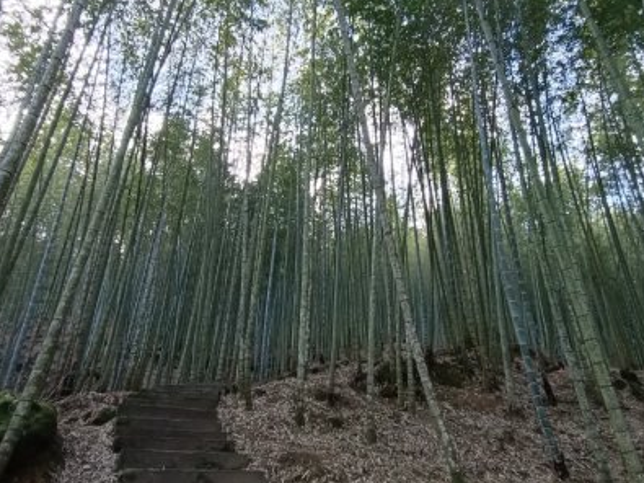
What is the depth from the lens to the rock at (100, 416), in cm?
475.8
